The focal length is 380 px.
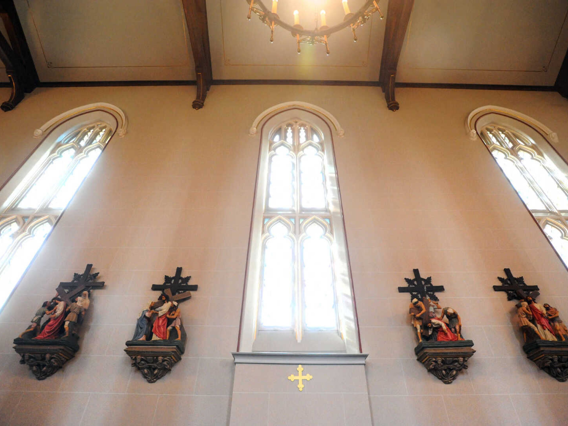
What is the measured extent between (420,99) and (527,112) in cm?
216

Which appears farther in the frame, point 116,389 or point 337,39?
point 337,39

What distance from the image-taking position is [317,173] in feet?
22.1

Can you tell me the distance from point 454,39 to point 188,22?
221 inches

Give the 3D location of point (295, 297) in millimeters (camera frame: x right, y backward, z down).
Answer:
(149, -4807, 1061)

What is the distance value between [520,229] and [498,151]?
2.22 m

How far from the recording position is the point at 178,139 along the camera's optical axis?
284 inches

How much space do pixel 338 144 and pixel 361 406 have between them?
460 cm

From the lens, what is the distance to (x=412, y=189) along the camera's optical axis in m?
6.20

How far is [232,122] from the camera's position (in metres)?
7.61

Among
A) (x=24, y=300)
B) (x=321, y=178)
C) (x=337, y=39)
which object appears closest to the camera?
(x=24, y=300)

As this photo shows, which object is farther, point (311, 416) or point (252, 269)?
point (252, 269)

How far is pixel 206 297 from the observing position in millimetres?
4799

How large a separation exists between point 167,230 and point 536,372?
4924 millimetres

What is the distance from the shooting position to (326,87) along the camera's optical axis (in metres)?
8.49

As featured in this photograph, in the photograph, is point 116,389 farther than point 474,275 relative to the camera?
No

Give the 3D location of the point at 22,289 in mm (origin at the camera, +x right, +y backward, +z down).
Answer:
(-3327, -4909, 970)

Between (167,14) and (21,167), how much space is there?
417 cm

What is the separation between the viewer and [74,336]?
433 cm

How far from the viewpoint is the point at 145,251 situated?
5.30 metres

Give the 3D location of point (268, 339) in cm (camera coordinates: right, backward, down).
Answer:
(-18, -445, 147)

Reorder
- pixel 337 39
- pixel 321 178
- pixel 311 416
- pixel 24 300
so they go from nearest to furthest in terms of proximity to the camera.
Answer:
pixel 311 416, pixel 24 300, pixel 321 178, pixel 337 39

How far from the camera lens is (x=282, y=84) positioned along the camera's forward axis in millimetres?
8564
